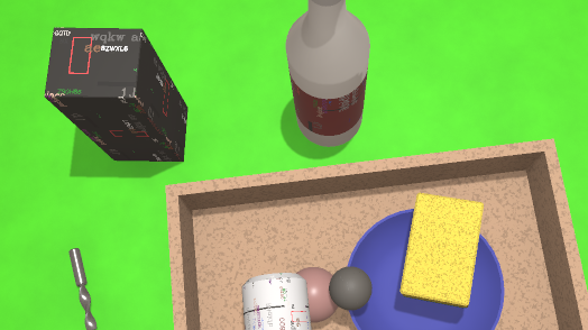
Query: Estimate the real-world distance between the bottle seen at <328, 60> and the ball seen at <350, 287>. Give it in inches.
Result: 8.7 inches
Query: distance from camera to the ball seen at <350, 287>? Give it in inches.
Result: 26.2 inches
Query: Work out how far the bottle seen at <328, 60> is from the camera's viewpoint. Give it in inches.
Result: 23.4 inches
Query: Is point <376, 271> at less than 68 inches from the camera? (Y/N)
Result: Y
Query: distance from camera to point <322, 262>? Give it in inches.
Result: 29.8 inches
Query: Depth order question: does point <329, 0> come after point <283, 313> going away from the camera? (Y/N)
Result: N
Query: Please verify whether the lens is less than 10 inches from point <40, 106>. (Y/N)
Result: N
